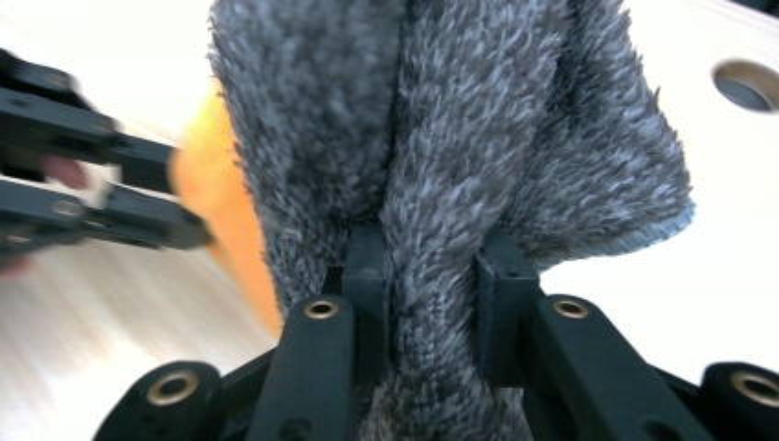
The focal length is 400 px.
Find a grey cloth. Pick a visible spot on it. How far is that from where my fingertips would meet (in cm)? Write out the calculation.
Where the fingertips would meet: pixel (420, 243), depth ≈ 11.2 cm
Grey cloth: pixel (441, 118), depth ≈ 7.7 cm
Forward = object depth - fingertip depth = 7.7 - 11.2 = -3.5 cm
Right of the fingertips ≈ 0.1 cm
Down from the fingertips ≈ -2.6 cm
Total distance = √(forward² + right² + down²) = √((-3.5)² + 0.1² + (-2.6)²) = 4.4 cm
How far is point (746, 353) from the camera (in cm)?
18.9
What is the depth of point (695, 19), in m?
0.31
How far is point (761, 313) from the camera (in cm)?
19.8
